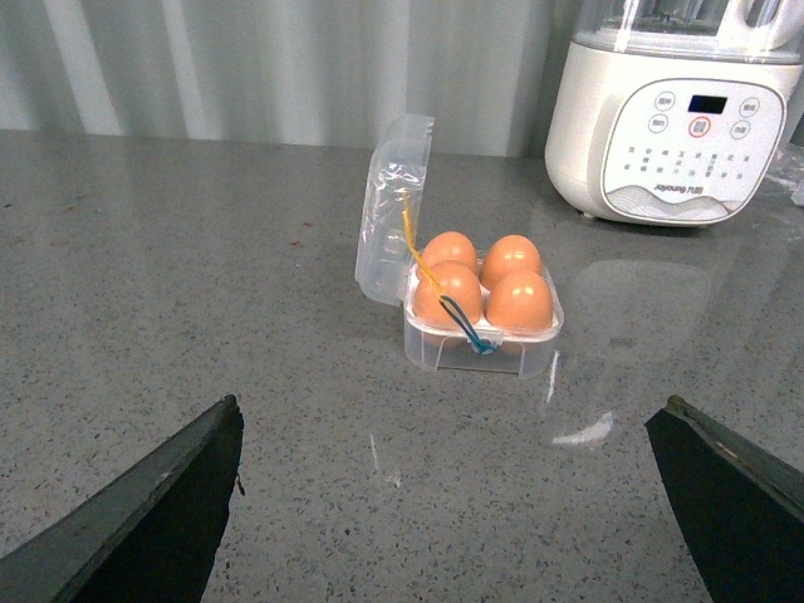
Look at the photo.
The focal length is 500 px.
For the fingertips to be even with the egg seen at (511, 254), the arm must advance 8.9 inches.
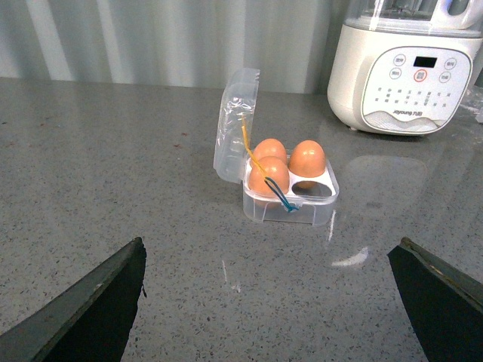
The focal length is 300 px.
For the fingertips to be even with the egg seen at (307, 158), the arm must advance 8.6 inches.
